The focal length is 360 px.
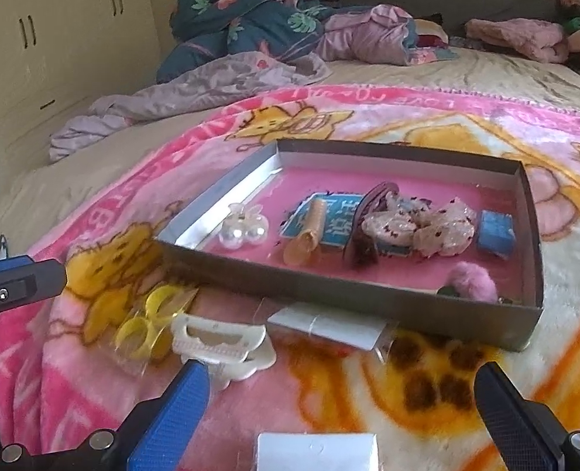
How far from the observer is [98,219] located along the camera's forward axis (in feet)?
1.52

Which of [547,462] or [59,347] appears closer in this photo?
[547,462]

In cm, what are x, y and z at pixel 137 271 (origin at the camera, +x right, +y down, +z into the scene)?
(-15.1, 3.2, 33.0)

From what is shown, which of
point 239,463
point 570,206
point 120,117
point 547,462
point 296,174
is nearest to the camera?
point 547,462

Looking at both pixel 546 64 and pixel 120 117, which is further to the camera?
pixel 546 64

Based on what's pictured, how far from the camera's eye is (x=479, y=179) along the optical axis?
35.5 cm

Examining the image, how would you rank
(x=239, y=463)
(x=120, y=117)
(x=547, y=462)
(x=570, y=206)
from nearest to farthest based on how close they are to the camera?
1. (x=547, y=462)
2. (x=239, y=463)
3. (x=570, y=206)
4. (x=120, y=117)

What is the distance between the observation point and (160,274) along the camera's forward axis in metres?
0.33

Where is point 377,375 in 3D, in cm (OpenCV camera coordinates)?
(5.2, 8.5, 20.1)

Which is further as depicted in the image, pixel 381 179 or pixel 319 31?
pixel 319 31

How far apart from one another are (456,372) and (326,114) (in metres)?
0.53

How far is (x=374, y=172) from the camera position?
16.15 inches

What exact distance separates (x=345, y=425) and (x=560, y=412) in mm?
132

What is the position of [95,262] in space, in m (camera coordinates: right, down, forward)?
(-0.220, 0.025, 0.363)

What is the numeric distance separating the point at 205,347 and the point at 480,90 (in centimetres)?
87.1

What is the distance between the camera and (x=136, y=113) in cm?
99.5

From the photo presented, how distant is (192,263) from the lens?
0.943 feet

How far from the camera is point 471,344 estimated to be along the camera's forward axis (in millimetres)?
203

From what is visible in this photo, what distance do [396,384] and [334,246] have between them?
0.464 ft

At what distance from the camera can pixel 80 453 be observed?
65 mm

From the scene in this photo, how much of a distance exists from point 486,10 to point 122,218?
195.6cm

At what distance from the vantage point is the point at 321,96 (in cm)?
68.5

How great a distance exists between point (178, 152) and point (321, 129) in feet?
0.79
